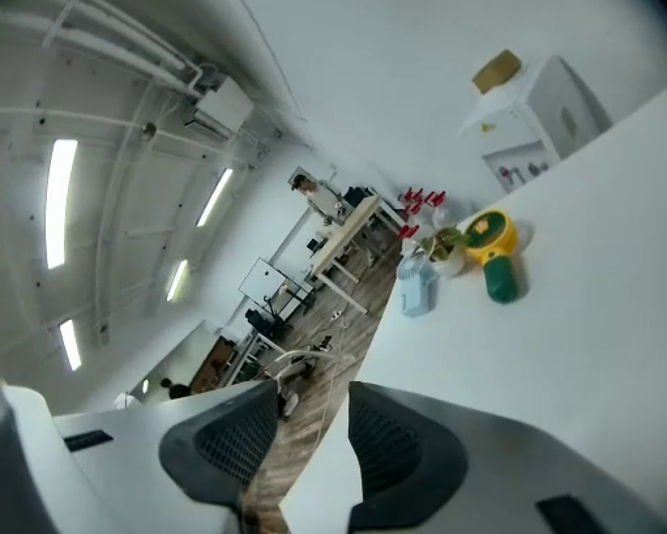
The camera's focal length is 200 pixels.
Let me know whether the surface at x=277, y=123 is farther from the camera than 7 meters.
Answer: no
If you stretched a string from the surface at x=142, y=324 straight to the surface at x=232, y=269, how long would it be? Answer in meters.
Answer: Roughly 2.98 meters.
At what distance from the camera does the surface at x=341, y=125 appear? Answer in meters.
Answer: Close to 1.95 meters.
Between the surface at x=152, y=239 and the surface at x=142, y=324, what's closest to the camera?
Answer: the surface at x=152, y=239
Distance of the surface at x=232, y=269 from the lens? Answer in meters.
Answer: Approximately 5.10 meters.
